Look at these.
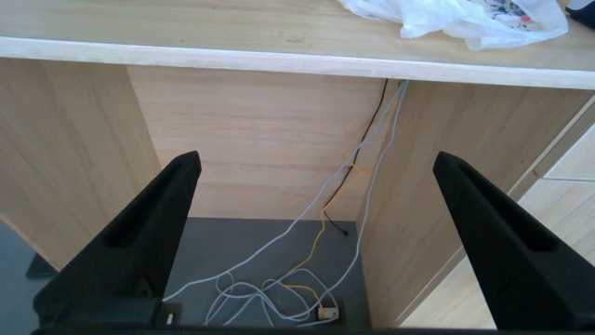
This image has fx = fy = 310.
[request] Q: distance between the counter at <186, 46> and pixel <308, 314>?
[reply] ~100.1cm
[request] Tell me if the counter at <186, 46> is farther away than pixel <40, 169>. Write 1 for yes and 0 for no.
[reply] 0
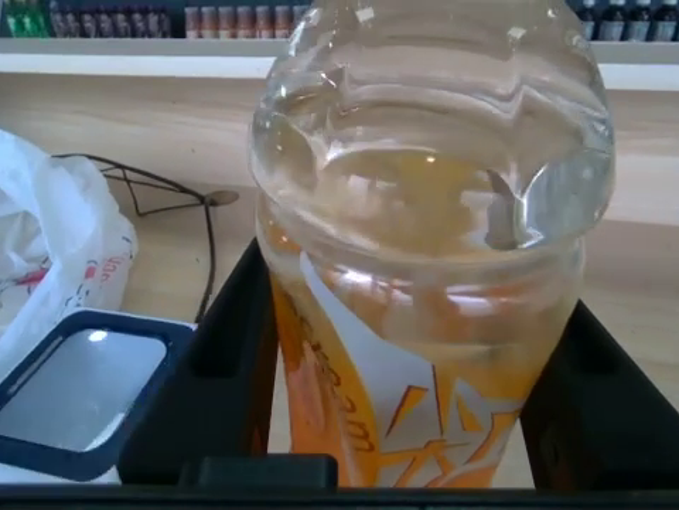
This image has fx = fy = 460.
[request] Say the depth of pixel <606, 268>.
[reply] ~40.8cm
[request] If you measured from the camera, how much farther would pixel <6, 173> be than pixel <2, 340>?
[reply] ~8.5cm
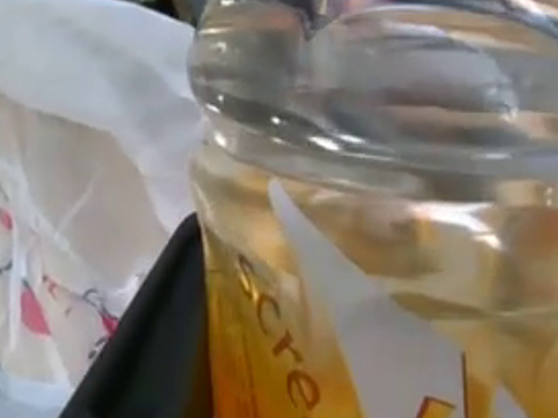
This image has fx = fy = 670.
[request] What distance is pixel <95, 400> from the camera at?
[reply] ~8.2cm
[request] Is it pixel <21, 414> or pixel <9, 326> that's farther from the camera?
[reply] pixel <9, 326>
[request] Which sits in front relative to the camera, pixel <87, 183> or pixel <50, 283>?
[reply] pixel <50, 283>
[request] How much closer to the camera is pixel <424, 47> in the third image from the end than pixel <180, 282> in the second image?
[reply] 13.7cm
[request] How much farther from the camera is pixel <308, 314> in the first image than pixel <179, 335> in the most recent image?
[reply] 97.4cm
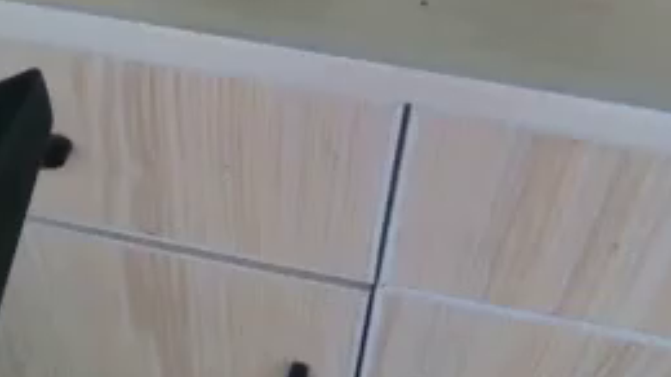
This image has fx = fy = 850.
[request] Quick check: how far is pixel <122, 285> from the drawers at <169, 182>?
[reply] ~11.2cm
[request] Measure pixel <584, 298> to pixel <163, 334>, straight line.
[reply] ~25.6cm
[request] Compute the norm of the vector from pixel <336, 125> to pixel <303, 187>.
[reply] ~4.6cm
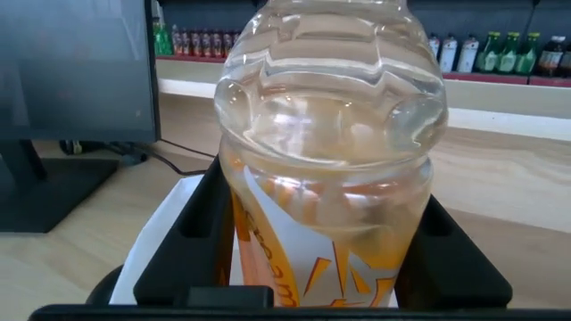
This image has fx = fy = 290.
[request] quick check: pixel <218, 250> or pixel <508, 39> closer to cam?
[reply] pixel <218, 250>
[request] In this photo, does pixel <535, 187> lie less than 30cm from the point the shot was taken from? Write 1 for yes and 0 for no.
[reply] 0
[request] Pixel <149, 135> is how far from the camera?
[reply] ~38.2cm
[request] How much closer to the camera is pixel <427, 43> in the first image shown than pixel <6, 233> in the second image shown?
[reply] 18.4cm
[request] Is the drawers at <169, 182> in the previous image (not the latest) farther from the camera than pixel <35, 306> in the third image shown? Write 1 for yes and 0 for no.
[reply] 1
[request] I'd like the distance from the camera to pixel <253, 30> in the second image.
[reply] ~175.7cm
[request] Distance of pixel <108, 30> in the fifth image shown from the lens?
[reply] ~35.3cm
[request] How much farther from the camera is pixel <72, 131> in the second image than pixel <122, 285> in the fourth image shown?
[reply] 15.3cm
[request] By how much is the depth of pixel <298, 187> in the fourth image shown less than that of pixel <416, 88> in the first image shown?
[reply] 37.2cm
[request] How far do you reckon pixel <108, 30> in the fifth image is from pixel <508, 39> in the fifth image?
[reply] ~166.9cm
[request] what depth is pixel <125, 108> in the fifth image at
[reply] ~37.3cm
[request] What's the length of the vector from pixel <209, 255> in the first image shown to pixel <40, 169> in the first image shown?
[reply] ~71.6cm
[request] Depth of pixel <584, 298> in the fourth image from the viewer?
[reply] ~44.6cm
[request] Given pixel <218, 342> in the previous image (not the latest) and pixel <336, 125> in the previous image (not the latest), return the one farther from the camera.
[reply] pixel <218, 342> in the previous image (not the latest)
